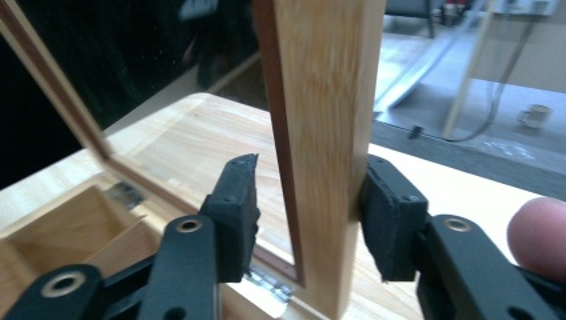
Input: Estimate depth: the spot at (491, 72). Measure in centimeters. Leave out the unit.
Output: 123.9
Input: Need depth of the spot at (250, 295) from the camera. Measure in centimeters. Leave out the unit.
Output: 16.3
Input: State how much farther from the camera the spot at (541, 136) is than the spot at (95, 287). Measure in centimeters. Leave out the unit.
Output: 140.9
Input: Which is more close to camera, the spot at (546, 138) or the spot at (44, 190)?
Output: spot at (44, 190)
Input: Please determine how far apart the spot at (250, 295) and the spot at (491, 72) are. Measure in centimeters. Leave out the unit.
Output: 148.6
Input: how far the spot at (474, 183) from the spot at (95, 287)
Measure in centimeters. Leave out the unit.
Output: 36.2
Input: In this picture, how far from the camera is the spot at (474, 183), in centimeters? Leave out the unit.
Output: 31.8
